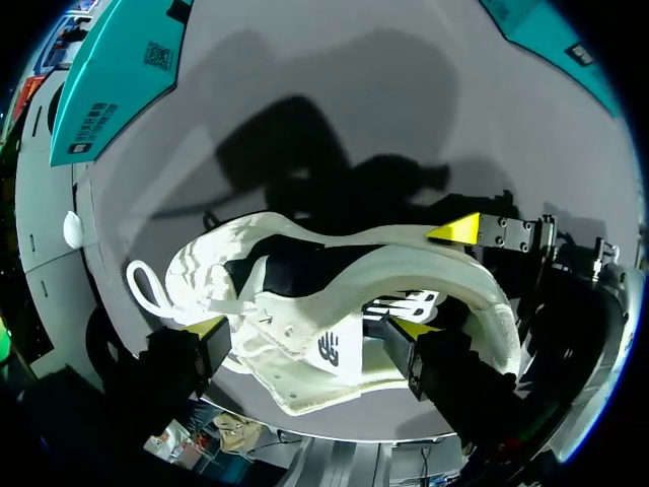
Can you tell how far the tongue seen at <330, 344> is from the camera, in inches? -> Approximately 3.8 in.
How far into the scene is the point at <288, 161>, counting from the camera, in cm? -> Approximately 17.1 cm.
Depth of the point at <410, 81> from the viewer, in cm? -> Approximately 12.6 cm.
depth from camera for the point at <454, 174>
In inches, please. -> Approximately 5.5 in.
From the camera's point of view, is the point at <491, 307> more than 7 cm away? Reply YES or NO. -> YES.
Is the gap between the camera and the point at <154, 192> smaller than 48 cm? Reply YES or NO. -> YES.
